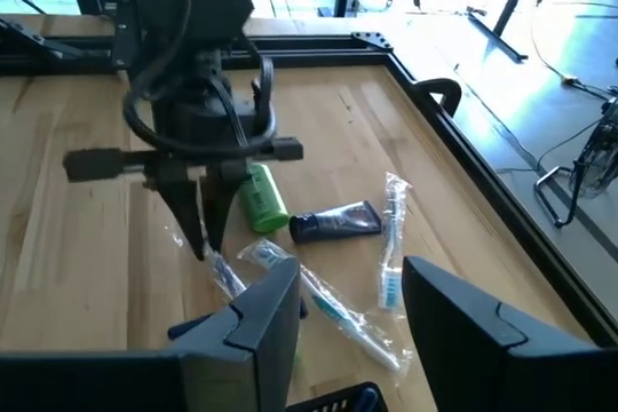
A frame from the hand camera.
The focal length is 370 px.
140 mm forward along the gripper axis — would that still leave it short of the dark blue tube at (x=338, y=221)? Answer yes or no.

Yes.

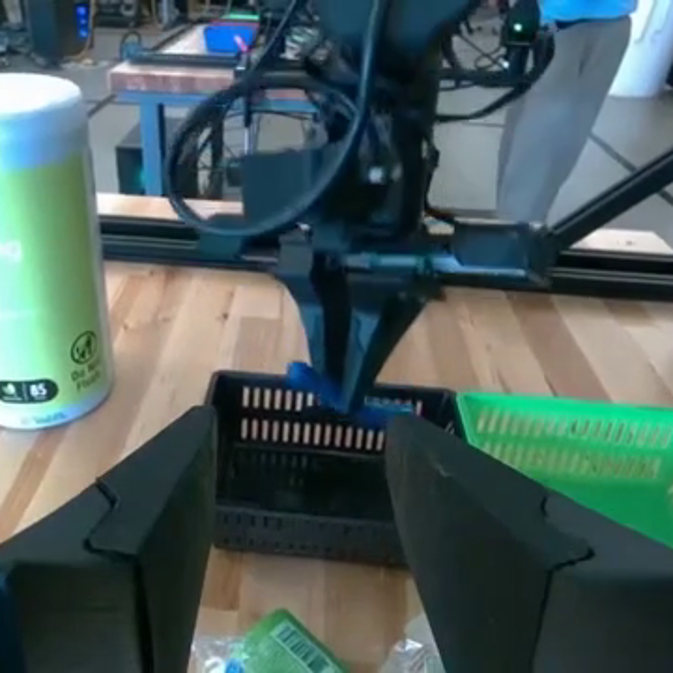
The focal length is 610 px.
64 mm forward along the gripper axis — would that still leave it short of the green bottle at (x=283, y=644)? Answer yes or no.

Yes.

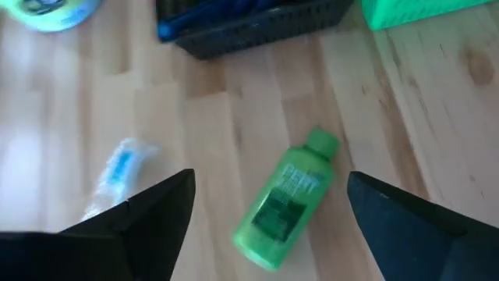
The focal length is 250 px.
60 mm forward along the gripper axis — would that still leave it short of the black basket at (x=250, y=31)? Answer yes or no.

Yes.

